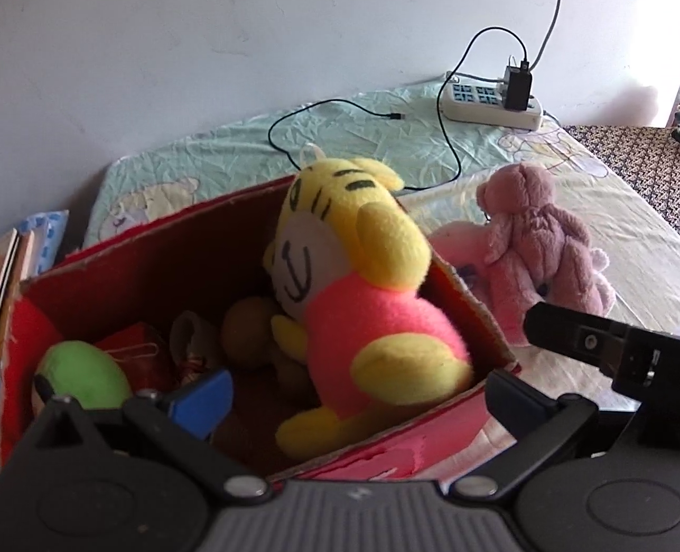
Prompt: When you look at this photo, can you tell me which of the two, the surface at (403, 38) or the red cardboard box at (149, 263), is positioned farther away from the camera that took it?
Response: The surface at (403, 38)

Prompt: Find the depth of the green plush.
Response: Approx. 196 mm

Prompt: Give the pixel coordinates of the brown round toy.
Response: (247, 329)

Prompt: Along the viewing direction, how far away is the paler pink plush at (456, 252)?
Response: Approx. 311 mm

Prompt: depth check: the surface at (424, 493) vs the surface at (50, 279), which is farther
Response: The surface at (50, 279)

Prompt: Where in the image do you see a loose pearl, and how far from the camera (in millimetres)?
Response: The camera can't see the loose pearl from here.

